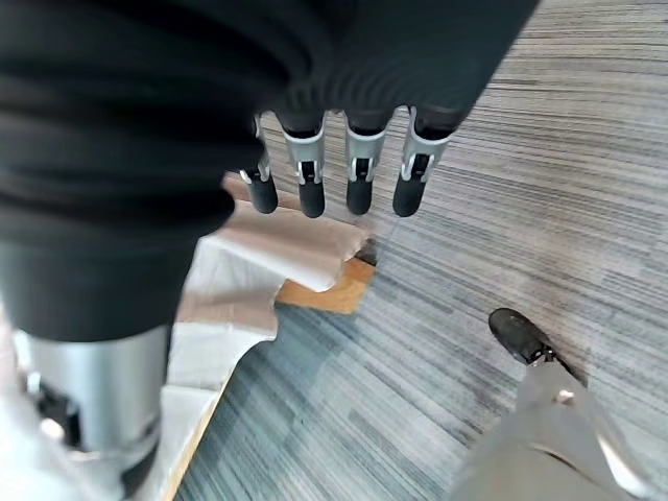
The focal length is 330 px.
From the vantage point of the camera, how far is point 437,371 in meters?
0.637

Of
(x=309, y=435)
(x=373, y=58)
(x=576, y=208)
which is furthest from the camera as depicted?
(x=309, y=435)

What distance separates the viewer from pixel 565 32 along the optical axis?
607 mm

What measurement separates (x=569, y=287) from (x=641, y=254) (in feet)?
0.346

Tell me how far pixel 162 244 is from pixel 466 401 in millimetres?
666

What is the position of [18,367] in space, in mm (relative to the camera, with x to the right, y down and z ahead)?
(-340, 115, 373)

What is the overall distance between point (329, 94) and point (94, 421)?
0.093 m

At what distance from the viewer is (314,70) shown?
2.62 inches

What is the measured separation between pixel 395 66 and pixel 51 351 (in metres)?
0.092

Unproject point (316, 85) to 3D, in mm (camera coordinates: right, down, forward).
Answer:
(0, -39, 70)

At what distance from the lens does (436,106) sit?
0.083m

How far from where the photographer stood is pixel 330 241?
1.940 ft

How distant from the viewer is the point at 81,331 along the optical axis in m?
0.066

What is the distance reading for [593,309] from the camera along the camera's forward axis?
522mm

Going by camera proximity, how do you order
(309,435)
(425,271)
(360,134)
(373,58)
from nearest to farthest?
(373,58) → (360,134) → (425,271) → (309,435)

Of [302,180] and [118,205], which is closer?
[118,205]

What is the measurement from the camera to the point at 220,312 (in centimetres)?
49.1

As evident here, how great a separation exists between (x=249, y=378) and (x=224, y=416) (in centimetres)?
14.3

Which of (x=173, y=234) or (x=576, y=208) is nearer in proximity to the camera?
(x=173, y=234)

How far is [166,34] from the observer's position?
1.79 inches

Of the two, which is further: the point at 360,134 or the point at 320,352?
the point at 320,352

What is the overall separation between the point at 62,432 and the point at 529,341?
0.614m

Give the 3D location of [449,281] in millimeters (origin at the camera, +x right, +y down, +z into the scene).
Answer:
(260, 30, 651)
